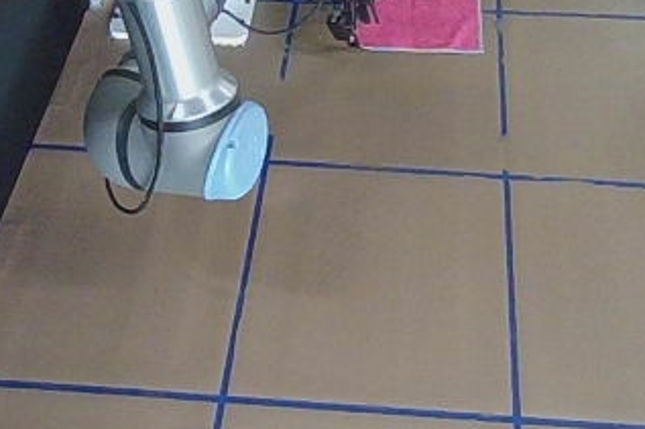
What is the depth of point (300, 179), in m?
1.230
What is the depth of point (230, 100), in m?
0.832
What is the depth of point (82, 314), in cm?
109.3
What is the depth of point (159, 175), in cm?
85.5
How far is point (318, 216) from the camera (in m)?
1.191
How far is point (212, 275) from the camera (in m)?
1.129
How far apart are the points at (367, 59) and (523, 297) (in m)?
0.541
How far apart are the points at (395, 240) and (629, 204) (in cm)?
38.5
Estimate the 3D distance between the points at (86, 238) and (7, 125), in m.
0.371
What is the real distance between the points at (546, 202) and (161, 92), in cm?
66.6
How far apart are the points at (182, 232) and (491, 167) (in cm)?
51.5
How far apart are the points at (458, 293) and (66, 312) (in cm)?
57.9
